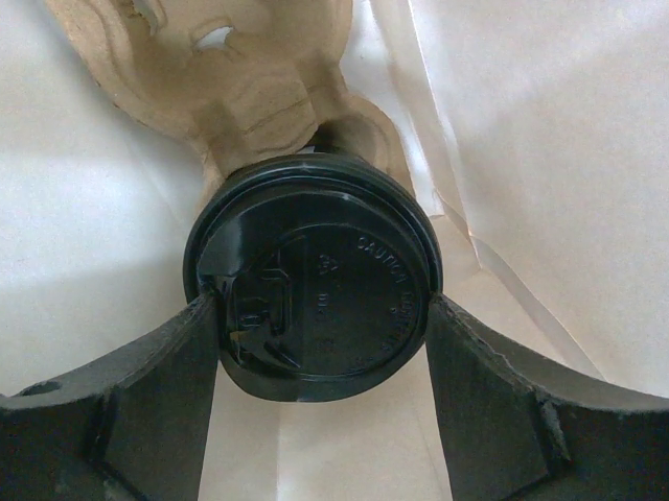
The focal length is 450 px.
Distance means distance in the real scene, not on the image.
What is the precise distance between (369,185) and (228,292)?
53mm

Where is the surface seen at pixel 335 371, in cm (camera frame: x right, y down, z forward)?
(0.0, 4.0, 14.8)

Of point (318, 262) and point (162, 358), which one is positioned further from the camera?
point (318, 262)

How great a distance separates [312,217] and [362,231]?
0.015m

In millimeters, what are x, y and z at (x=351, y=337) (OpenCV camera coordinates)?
(5, 28, 144)

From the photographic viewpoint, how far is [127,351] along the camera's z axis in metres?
0.095

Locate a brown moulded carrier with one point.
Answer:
(233, 73)

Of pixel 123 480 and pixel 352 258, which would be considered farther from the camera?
pixel 352 258

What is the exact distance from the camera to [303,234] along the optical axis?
0.133 meters

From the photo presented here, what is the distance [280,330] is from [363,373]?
0.031m

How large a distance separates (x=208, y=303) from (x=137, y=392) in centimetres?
5.3

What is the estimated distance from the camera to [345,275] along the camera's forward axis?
0.137 metres

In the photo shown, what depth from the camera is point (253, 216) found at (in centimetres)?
13.1

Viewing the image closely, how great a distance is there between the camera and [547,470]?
65mm

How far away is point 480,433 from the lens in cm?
9.4

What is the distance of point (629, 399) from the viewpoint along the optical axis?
6.6 centimetres

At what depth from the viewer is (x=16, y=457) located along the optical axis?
0.169 ft
